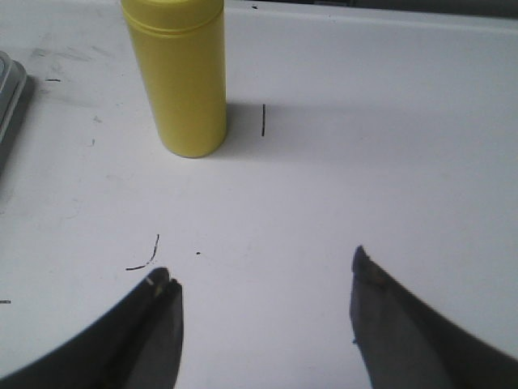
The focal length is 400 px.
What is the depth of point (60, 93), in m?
0.39
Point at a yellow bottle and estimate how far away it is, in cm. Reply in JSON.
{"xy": [176, 34], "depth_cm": 23.4}
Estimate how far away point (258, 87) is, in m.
0.40
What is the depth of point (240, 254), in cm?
32.2
